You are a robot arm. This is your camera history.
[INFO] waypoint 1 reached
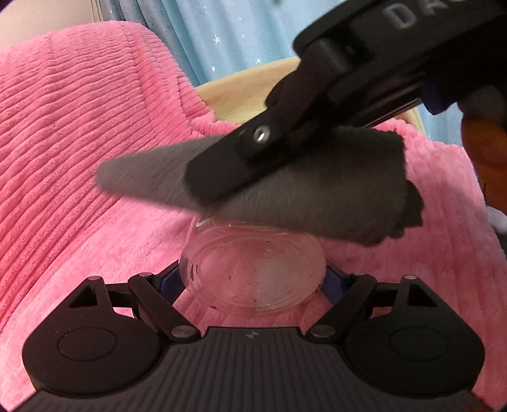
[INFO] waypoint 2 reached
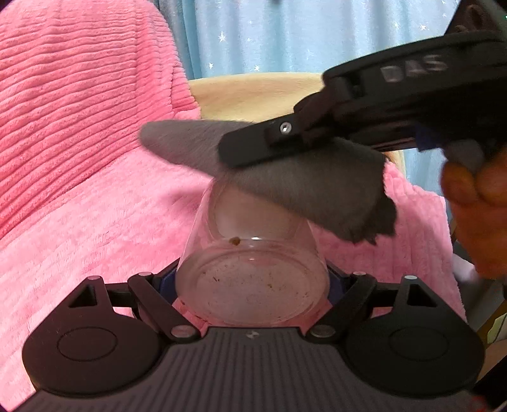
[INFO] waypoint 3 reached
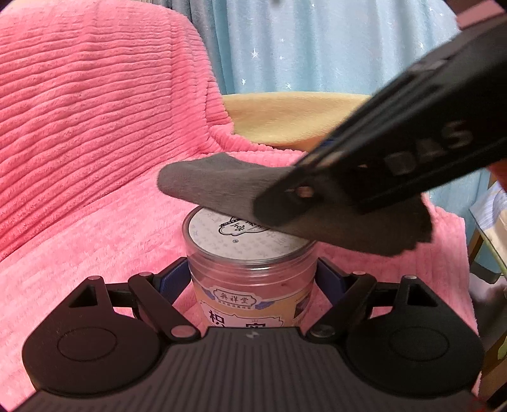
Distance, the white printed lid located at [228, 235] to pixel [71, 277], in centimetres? 18.8 cm.
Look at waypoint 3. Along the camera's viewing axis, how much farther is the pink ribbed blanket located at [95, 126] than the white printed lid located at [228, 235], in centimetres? 18.5 cm.
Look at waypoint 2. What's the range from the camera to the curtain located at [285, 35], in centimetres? 45.6 cm.
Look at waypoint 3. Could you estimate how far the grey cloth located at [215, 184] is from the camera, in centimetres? 12.2 cm.
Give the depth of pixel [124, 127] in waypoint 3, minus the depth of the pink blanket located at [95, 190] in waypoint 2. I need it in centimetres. 6.2 cm.
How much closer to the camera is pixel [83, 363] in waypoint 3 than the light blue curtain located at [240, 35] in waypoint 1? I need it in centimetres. 41.6 cm.
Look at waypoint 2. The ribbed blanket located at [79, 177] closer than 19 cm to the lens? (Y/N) N.
